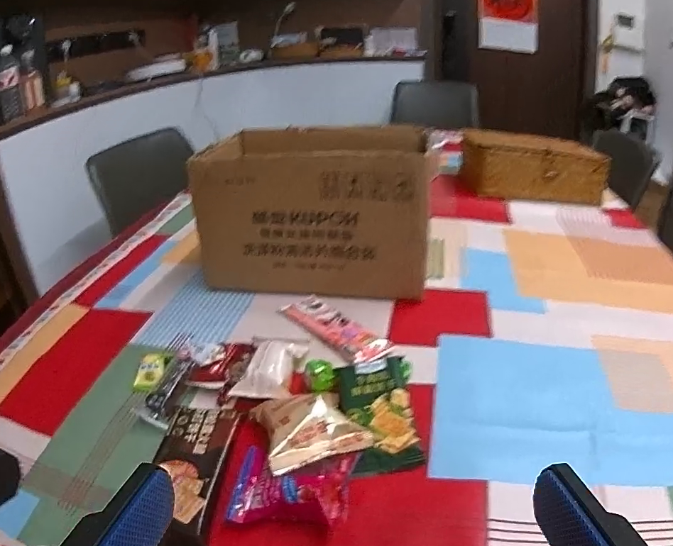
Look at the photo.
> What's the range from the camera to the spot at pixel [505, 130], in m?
2.433 m.
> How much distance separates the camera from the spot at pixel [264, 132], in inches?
20.5 in.
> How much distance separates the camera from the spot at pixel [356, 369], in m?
0.308 m.
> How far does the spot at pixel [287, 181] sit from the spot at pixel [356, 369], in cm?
18.4 cm.
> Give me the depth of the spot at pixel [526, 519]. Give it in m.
0.212 m.
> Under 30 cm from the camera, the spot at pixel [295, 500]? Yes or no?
Yes.
